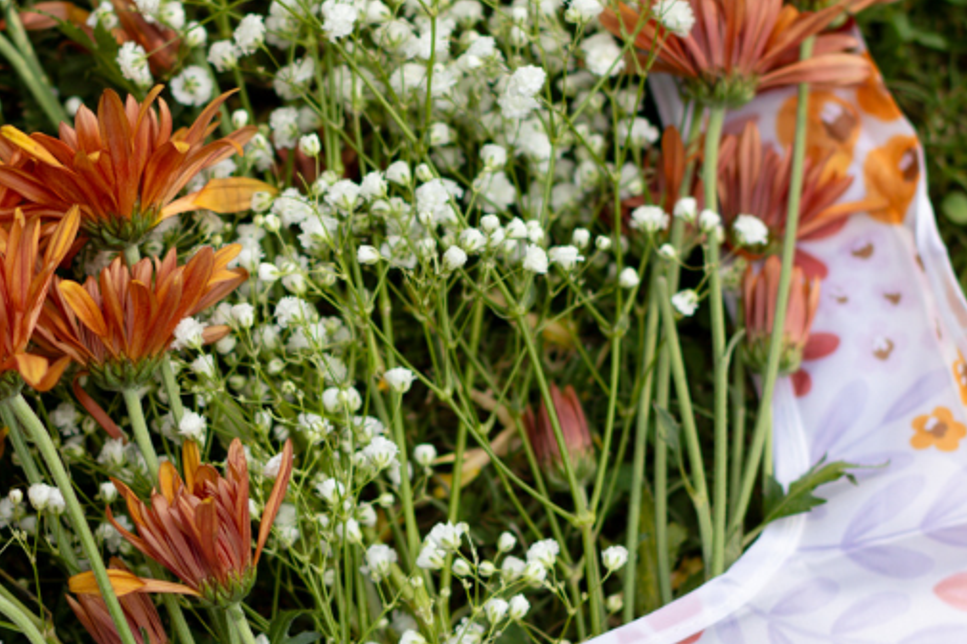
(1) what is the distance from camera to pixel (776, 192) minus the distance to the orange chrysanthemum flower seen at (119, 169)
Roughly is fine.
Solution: From the viewpoint, pixel (776, 192) is farther than the orange chrysanthemum flower seen at (119, 169) by approximately 107 mm.
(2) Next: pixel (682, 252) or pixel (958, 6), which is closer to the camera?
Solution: Comparing pixel (682, 252) and pixel (958, 6), the smaller distance from the camera belongs to pixel (682, 252).
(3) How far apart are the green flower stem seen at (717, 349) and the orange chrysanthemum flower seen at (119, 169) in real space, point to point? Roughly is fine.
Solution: Between the green flower stem seen at (717, 349) and the orange chrysanthemum flower seen at (119, 169), the distance is 182 mm.
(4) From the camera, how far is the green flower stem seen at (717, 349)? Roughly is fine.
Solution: The green flower stem seen at (717, 349) is at a depth of 638 mm.
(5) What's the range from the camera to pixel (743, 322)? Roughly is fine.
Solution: Seen from the camera, pixel (743, 322) lies at a depth of 641 mm.
